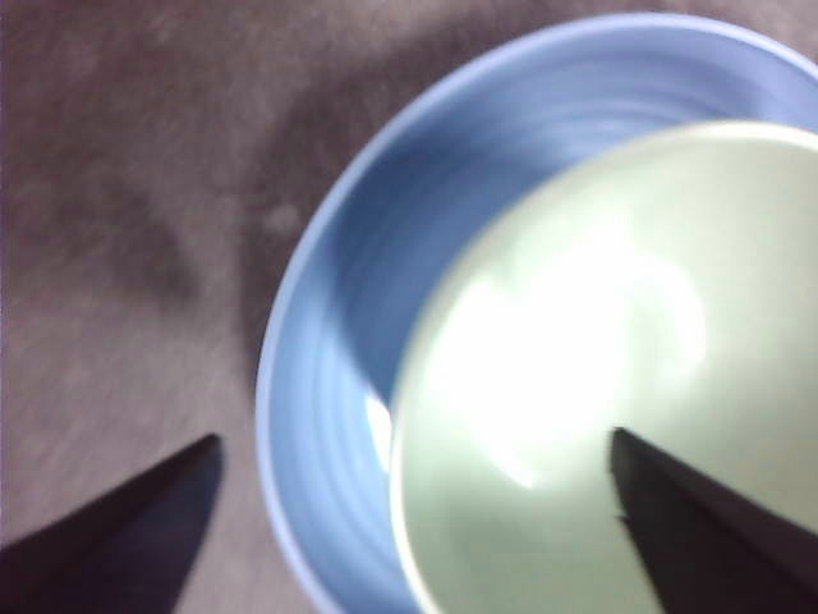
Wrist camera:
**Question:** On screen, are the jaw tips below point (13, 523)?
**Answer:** Nope.

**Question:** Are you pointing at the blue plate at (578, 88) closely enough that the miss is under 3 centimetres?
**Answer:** Nope

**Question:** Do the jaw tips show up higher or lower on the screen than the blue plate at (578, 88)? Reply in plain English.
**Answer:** The jaw tips are lower in the picture.

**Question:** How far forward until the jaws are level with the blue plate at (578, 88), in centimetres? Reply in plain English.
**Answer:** The forward offset of the blue plate at (578, 88) from the gripper's fingertips along the approach axis is 5.3 centimetres.

